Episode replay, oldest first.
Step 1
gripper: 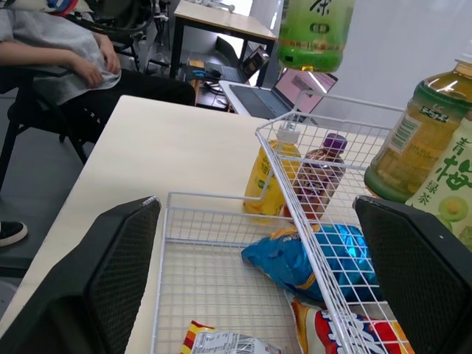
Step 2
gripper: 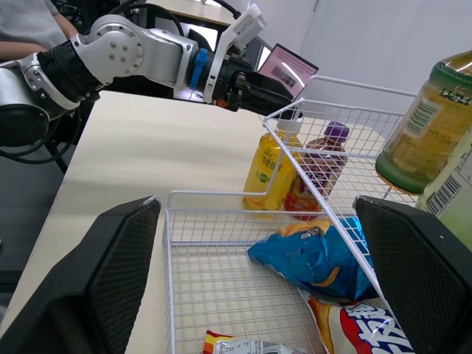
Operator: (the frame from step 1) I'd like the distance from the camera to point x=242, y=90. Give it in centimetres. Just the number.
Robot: 130.8
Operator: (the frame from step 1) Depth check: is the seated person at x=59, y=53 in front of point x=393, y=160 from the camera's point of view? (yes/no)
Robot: No.
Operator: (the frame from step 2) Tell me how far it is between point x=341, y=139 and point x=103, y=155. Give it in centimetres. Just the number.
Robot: 35.8
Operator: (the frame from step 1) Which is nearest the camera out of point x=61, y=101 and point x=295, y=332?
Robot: point x=295, y=332
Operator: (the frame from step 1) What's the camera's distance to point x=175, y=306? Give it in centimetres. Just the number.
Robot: 29.3
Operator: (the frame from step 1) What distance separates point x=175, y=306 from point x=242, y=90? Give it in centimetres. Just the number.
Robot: 114.8
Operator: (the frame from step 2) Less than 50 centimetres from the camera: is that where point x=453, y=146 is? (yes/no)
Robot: Yes.
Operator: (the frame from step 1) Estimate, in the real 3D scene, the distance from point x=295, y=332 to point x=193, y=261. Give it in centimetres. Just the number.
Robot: 13.6
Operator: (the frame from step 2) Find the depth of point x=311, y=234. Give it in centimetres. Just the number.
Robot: 25.7
